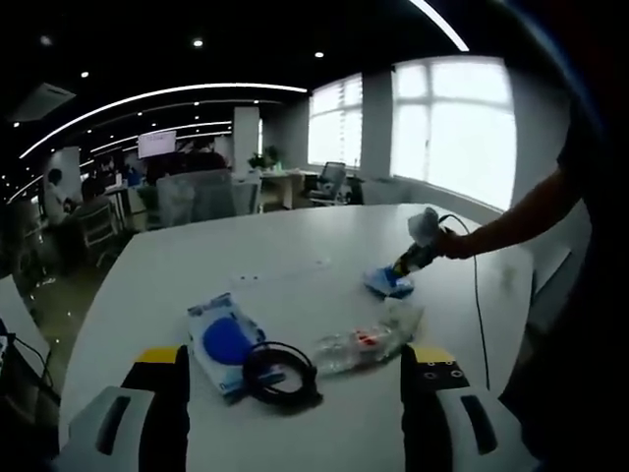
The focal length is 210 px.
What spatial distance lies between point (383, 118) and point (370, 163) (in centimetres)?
72.8

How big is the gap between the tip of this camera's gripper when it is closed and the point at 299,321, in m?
0.285

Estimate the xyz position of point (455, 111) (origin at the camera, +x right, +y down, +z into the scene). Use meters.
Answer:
(1.584, -1.454, 1.429)

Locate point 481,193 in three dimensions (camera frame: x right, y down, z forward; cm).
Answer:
(171.5, -53.9, 146.5)

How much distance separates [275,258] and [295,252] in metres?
0.067

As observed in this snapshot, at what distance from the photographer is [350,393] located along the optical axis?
251 mm

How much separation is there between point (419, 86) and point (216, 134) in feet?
16.766

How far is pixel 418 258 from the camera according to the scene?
42.3cm

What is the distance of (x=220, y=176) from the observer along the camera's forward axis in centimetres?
106.7

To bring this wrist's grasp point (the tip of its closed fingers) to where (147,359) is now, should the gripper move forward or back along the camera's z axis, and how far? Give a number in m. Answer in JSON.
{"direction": "back", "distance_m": 0.057}

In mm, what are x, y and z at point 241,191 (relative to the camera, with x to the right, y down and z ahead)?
(-378, -325, 1126)

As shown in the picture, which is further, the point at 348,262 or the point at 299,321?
the point at 348,262

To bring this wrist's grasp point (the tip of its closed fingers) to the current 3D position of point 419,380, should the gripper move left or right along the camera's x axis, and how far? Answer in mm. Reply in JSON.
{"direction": "right", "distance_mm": 50}

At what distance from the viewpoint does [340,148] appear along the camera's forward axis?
3.395 m

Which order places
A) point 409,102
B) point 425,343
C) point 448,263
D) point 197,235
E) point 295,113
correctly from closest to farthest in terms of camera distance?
point 425,343, point 448,263, point 197,235, point 409,102, point 295,113

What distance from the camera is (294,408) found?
9.15 inches

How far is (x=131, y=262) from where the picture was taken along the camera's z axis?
584mm

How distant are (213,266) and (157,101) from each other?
204.61 inches

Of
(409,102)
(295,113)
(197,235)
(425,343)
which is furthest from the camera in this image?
(295,113)

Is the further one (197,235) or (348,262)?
(197,235)

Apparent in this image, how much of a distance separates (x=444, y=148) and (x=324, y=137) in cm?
254.7

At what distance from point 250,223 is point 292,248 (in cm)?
30.9

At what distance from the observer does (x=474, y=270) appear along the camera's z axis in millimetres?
513

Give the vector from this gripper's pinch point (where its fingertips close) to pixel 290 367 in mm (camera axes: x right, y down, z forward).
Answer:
(-24, 141, 171)

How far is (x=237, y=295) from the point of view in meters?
0.460

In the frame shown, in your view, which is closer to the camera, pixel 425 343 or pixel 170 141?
pixel 425 343

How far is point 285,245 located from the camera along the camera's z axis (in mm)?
680
